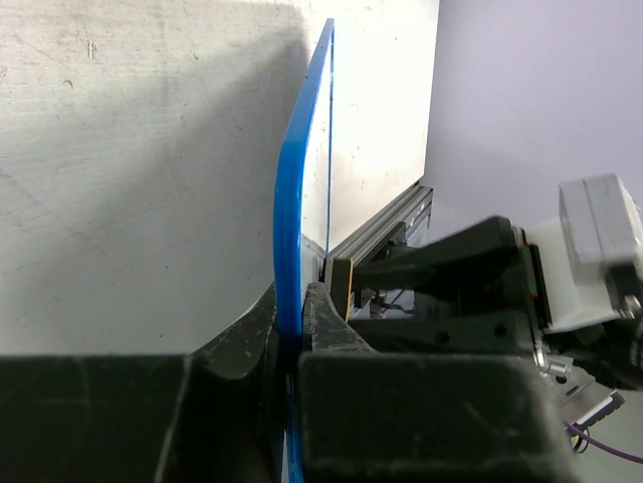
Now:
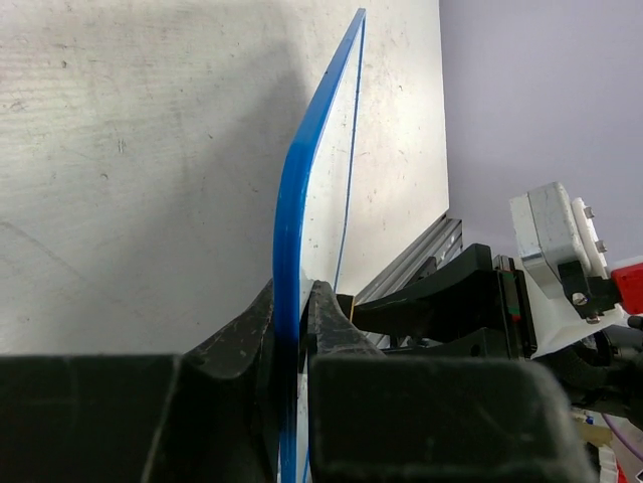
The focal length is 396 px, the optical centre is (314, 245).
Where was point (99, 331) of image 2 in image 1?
[56, 267]
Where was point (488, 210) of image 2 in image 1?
[460, 182]
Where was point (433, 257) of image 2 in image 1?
[403, 222]
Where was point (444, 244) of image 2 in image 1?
[414, 210]
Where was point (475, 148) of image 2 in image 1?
[457, 117]
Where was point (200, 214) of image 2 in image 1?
[178, 146]
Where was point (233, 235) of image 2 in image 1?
[212, 175]
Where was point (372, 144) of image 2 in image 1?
[361, 96]
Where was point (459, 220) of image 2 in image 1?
[430, 189]
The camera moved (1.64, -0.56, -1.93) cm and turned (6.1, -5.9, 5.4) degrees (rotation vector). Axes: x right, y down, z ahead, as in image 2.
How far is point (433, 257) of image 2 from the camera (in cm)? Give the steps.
Same point in image 1: (403, 222)
Lens distortion: small
With the camera's turn undone = (403, 222) rotated by (-6.1, 5.9, -5.4) degrees = (446, 254)
Shift in x = 446 - 433 = 13 px
Pixels from centre = 446 - 314 = 132 px
Depth = (focal length · move right - pixels from centre · move ahead) / shift = (396 · 1.64 - 132 · (-1.93)) / 13 = (649.44 - (-254.76)) / 13 = 904.2 / 13 = 69.6 cm
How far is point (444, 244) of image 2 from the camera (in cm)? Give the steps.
Same point in image 1: (414, 210)
Lens distortion: small
With the camera's turn undone = (414, 210) rotated by (-6.1, 5.9, -5.4) degrees = (456, 240)
Shift in x = 456 - 444 = 12 px
Pixels from centre = 456 - 314 = 142 px
Depth = (focal length · move right - pixels from centre · move ahead) / shift = (396 · 1.64 - 142 · (-1.93)) / 12 = (649.44 - (-274.06)) / 12 = 923.5 / 12 = 77.0 cm
